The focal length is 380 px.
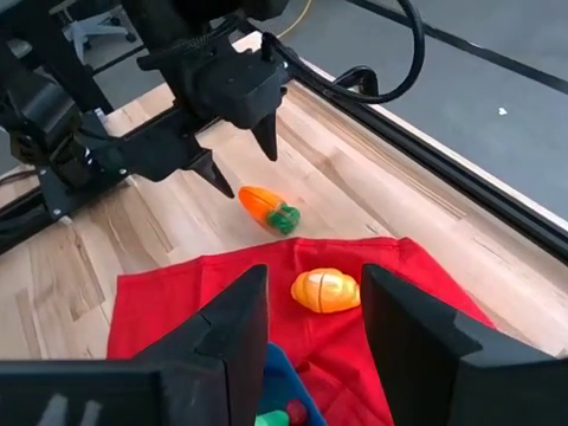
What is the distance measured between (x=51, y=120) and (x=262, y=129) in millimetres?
287

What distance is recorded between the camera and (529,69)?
1796 millimetres

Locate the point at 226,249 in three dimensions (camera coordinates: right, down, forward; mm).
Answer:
(-69, 43, 463)

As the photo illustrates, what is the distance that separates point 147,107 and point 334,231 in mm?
434

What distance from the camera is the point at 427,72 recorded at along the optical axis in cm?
193.9

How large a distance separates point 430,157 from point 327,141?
140 millimetres

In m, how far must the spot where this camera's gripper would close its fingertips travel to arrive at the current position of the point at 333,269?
0.285

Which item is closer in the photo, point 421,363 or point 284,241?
point 421,363

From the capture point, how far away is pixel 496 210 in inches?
16.33

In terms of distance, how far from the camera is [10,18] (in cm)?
76.1

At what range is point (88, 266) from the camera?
0.492 meters

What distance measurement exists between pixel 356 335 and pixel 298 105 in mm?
367

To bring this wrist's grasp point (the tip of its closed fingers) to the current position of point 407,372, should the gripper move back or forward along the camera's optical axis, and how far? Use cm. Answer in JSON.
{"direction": "back", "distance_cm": 3.5}

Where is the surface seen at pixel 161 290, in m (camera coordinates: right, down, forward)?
(-0.142, 0.090, 0.445)

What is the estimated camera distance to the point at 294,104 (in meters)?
0.600

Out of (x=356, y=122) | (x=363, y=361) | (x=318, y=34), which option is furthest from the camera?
(x=318, y=34)

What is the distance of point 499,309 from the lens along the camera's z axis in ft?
1.171

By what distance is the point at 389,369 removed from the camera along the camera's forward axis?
0.276 ft

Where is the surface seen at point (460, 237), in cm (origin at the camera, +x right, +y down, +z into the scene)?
(18.9, 2.6, 41.0)

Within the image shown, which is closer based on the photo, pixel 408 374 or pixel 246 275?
pixel 408 374

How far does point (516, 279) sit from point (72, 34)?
314.8 cm

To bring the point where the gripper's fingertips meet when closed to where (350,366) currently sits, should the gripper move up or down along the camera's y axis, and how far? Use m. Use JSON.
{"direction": "down", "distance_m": 0.121}

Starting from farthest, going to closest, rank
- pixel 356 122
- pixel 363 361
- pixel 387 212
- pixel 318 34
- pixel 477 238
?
pixel 318 34, pixel 356 122, pixel 387 212, pixel 477 238, pixel 363 361

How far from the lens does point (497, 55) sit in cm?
190.0

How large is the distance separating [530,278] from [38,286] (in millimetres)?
568

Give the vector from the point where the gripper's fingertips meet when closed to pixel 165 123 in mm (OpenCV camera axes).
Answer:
(-113, -96, 221)

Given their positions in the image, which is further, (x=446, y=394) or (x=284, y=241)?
(x=284, y=241)
